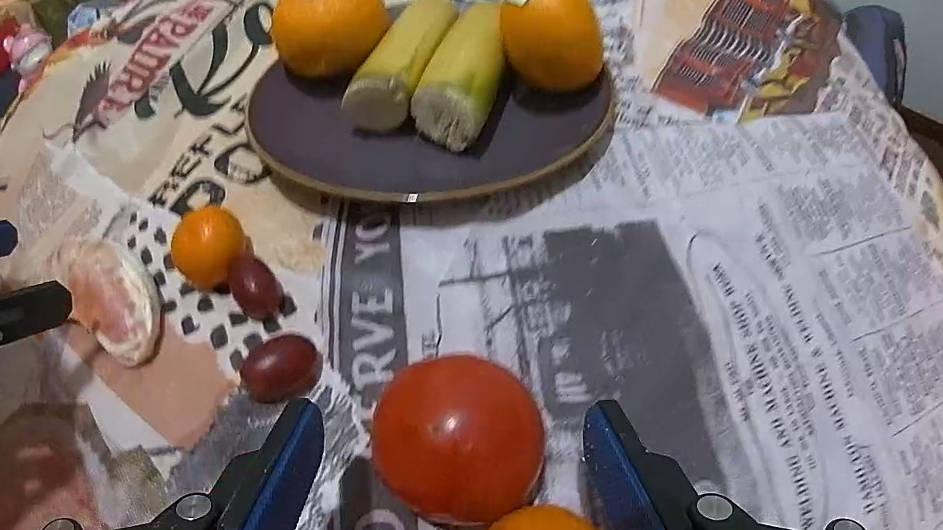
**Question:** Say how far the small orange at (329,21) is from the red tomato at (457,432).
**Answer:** Close to 21.3 centimeters.

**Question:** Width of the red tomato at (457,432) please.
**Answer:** That'd be about 4.7 centimeters.

